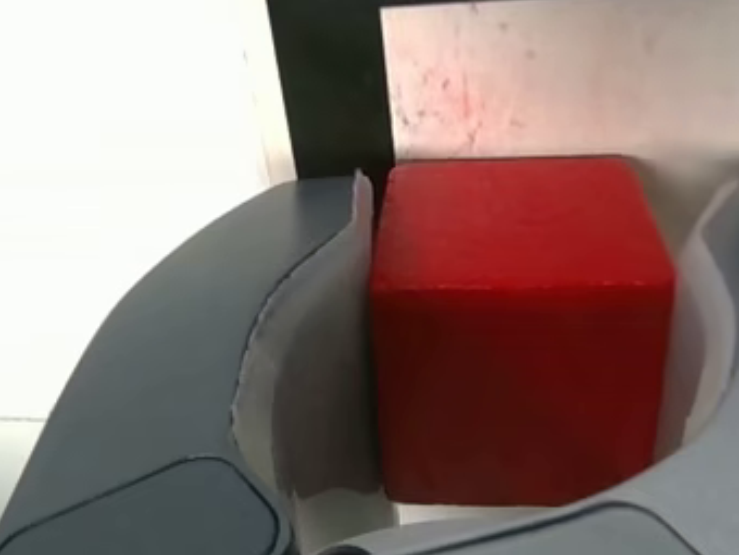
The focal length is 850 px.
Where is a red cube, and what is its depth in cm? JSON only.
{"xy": [520, 279], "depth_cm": 11.0}
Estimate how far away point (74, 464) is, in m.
0.077
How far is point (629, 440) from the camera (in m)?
0.117
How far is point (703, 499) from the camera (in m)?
0.064
